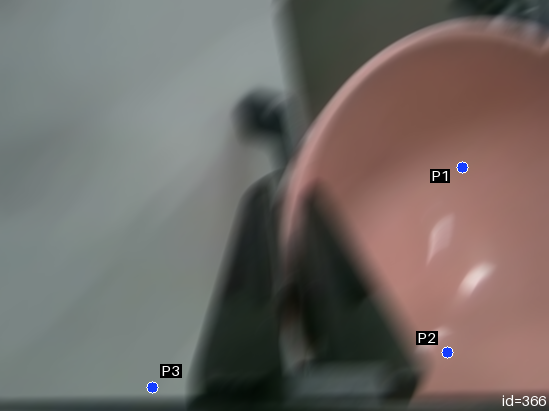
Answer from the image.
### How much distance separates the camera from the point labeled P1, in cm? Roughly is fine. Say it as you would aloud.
fifteen centimetres

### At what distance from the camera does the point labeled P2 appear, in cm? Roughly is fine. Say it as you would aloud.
fifteen centimetres

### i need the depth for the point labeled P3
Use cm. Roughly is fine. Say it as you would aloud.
nineteen centimetres

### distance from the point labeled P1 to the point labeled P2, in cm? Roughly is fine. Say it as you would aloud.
seven centimetres

